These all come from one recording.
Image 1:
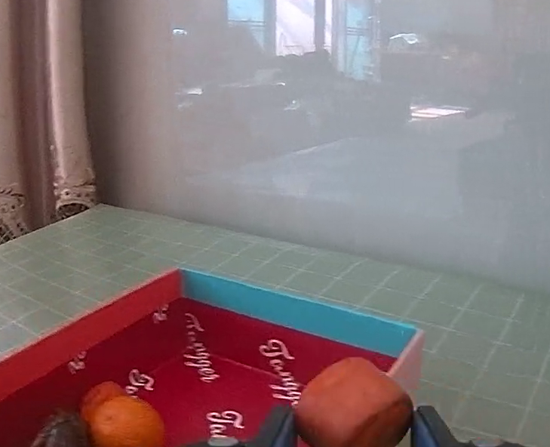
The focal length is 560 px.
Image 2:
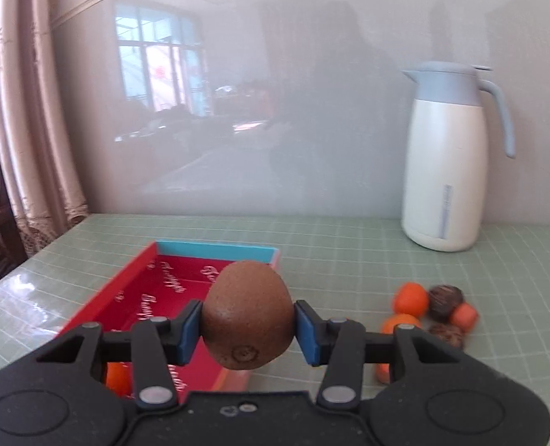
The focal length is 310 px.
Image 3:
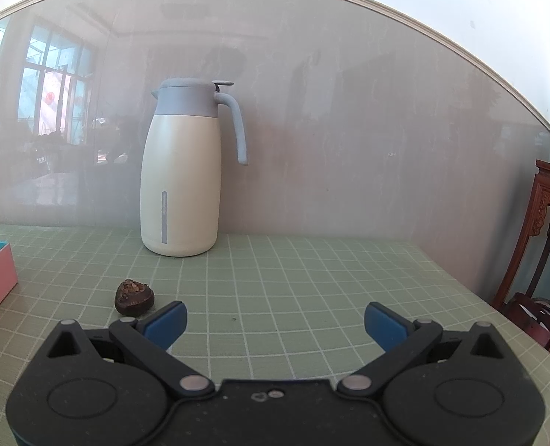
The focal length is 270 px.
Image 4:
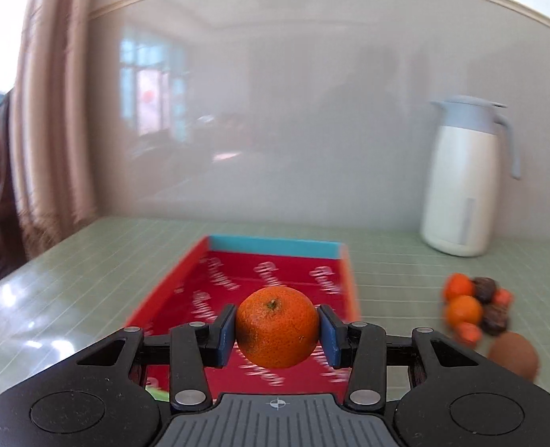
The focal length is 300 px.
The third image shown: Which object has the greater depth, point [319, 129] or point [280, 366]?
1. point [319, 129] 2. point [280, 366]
1
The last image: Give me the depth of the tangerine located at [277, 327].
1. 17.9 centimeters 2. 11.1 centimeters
2
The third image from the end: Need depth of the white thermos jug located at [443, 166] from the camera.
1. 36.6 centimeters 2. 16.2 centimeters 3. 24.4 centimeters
1
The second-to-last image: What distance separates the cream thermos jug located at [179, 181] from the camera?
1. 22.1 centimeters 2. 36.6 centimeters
2
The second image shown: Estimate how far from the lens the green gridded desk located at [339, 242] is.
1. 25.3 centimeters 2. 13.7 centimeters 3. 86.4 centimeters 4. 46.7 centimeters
4
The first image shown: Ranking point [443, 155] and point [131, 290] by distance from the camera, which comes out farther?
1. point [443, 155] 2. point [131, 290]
1
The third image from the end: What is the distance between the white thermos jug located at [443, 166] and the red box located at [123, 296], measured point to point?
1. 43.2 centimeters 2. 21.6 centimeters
1
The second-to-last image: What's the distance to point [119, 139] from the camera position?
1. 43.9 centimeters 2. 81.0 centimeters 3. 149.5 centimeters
1
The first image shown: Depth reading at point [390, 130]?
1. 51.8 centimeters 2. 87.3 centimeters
1
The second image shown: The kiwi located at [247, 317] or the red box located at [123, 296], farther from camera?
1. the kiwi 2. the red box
2
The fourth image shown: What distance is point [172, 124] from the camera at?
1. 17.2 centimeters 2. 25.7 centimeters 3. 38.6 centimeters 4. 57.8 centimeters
4
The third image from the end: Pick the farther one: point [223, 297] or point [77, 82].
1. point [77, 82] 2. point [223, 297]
1
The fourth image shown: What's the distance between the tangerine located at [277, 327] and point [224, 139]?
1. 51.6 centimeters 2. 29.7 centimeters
1
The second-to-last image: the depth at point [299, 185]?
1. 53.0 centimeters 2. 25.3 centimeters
1
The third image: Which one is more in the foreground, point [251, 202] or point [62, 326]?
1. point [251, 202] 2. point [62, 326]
2
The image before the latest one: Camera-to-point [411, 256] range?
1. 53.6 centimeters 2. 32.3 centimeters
1
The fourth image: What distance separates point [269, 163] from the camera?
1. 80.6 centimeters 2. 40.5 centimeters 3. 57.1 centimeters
3
